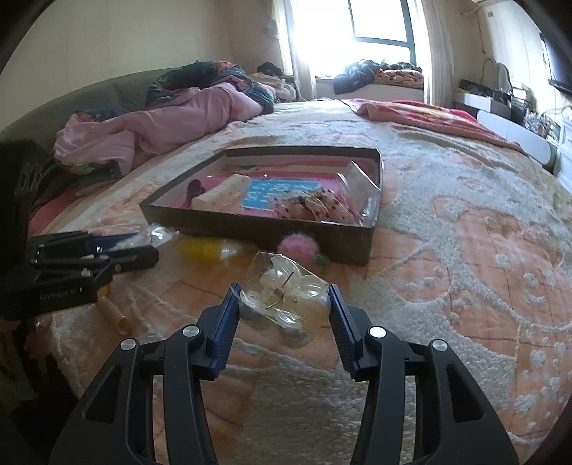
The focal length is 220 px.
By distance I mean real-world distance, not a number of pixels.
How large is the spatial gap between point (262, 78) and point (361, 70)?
122.6 cm

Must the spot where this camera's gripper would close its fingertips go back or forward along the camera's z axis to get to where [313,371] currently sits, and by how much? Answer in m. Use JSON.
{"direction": "back", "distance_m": 0.022}

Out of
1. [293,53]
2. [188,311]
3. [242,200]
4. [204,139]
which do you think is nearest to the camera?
[188,311]

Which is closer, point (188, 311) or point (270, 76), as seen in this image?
point (188, 311)

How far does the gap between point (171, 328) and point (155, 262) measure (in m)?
0.05

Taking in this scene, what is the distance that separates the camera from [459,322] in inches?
4.28

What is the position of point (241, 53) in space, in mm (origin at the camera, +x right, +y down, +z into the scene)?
(-569, -2438, 2165)

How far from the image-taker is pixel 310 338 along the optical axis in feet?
0.32

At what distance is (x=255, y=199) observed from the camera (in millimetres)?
290

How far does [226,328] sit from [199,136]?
0.90 meters

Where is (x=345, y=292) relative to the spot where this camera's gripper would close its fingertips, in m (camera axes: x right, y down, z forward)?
(0.045, 0.006, 0.024)

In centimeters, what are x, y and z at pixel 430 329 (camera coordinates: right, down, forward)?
(9.8, 6.3, 11.2)

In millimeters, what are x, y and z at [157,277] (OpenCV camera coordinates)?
(-126, 42, 191)

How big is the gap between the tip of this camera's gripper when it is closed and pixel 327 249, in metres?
0.07

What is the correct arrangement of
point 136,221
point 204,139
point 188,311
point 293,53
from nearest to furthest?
1. point 188,311
2. point 136,221
3. point 204,139
4. point 293,53

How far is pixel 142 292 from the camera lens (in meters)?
0.18

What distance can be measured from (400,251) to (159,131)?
0.85 m

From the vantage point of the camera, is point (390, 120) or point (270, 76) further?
point (270, 76)

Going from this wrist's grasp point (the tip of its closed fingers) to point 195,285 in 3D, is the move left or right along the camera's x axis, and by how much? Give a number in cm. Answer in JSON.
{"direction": "left", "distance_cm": 7.9}

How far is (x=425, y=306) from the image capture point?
0.13m

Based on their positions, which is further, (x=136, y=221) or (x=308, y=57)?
(x=308, y=57)

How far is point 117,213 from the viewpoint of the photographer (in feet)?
1.17

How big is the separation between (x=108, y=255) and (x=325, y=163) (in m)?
0.34

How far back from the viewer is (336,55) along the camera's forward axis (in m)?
2.17

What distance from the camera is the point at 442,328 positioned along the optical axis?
110 mm

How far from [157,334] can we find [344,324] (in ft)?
0.46

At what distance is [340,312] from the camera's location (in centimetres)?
8.8
